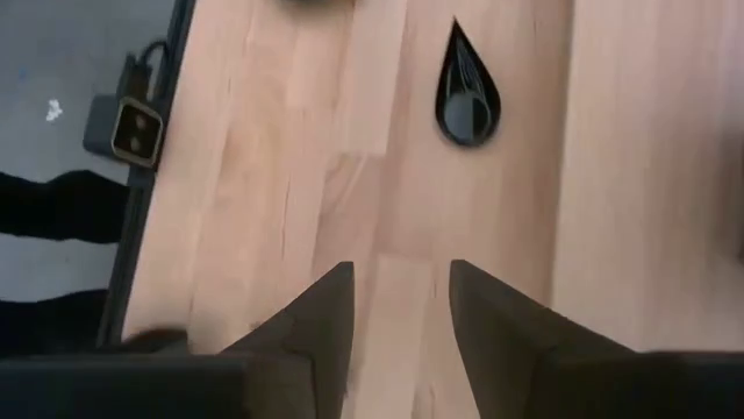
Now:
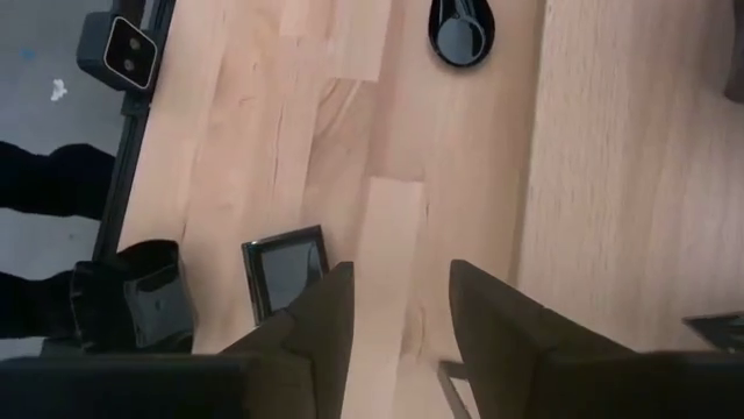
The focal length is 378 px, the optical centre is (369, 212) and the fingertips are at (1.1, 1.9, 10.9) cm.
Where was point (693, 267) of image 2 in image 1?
out of view
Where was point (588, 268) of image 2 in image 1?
out of view
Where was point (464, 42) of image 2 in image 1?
[468, 119]
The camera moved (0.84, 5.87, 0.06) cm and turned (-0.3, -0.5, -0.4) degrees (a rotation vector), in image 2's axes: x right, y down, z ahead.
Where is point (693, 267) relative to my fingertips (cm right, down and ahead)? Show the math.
Same point in image 1: out of view, so can't triangulate
Estimated depth ≈ 12.2 cm
Right of the camera = (x − centre x) × depth ÷ focal length = (693 − 369) × 12.2 ÷ 378 = 10.5 cm
Down from the camera = (y − centre y) × depth ÷ focal length = (267 − 212) × 12.2 ÷ 378 = 1.8 cm
Offset = (right, down, depth) − fingertips = (10.5, 1.8, 12.2) − (1.1, 1.9, 10.9) = (9.4, -0.1, 1.3) cm
Would the fingertips close on that exact spot? no
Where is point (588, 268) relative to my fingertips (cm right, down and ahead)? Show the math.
Same point in image 1: out of view, so can't triangulate
Estimated depth ≈ 12.5 cm
Right of the camera = (x − centre x) × depth ÷ focal length = (588 − 369) × 12.5 ÷ 378 = 7.2 cm
Down from the camera = (y − centre y) × depth ÷ focal length = (268 − 212) × 12.5 ÷ 378 = 1.9 cm
Offset = (right, down, depth) − fingertips = (7.2, 1.9, 12.5) − (1.1, 1.9, 10.9) = (6.1, 0.0, 1.6) cm
Would the fingertips close on that exact spot? no
